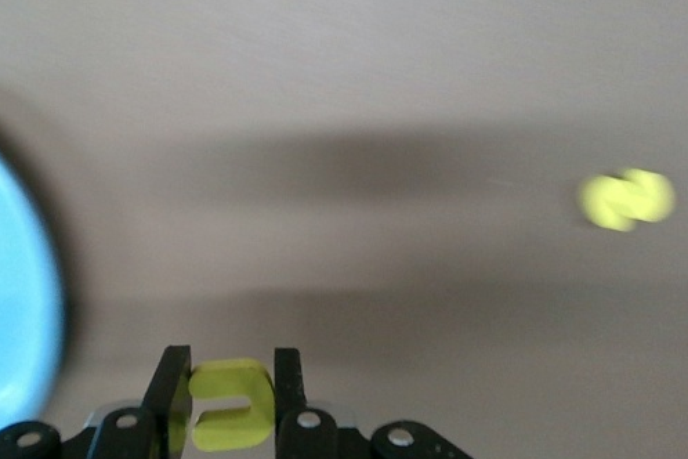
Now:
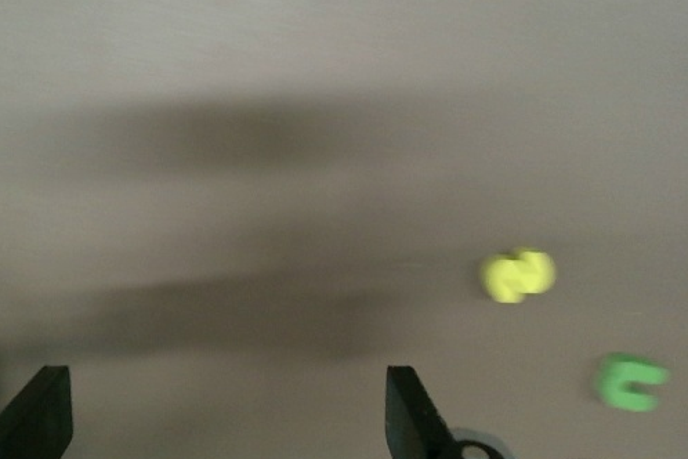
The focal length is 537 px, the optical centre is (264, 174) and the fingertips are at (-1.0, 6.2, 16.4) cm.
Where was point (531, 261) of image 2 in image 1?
[642, 182]
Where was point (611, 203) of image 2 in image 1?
out of view
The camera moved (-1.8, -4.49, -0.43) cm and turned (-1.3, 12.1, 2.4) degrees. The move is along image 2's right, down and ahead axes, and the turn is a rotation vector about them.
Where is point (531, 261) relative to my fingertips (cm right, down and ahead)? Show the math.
Match in image 1: (642, 182)
Lens distortion: small
Corrected for the turn = (642, 182) rotated by (1.3, -12.1, -2.4) degrees = (492, 158)
Disparity in y = 158 - 261 = -103 px
Pixels from centre = 158 - 174 = -16 px
Depth = (focal length * move down - pixels from centre * move ahead) / disparity = (537 * (-4.49) - (-16) * (-0.43)) / (-103) = (-2411.13 - 6.88) / (-103) = -2418.01 / (-103) = 23.5 cm
Right of the camera = (x - centre x) * depth / focal length = (531 - 264) * 23.5 / 537 = 11.7 cm
Down from the camera = (y - centre y) * depth / focal length = (261 - 174) * 23.5 / 537 = 3.8 cm
Offset = (right, down, depth) - fingertips = (11.7, 3.8, 23.5) - (-1.0, 6.2, 16.4) = (12.7, -2.4, 7.1) cm
Is that point where the fingertips would close? no
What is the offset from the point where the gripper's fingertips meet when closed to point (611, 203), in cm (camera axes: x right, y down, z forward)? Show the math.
Match in image 1: out of view, so can't triangulate
Estimated depth ~ 23.2 cm
Right of the camera ~ 15.2 cm
Down from the camera ~ 1.3 cm
Offset = (right, down, depth) - fingertips = (15.2, 1.3, 23.2) - (-1.0, 6.2, 16.4) = (16.2, -4.9, 6.8) cm
Is that point where the fingertips would close? no
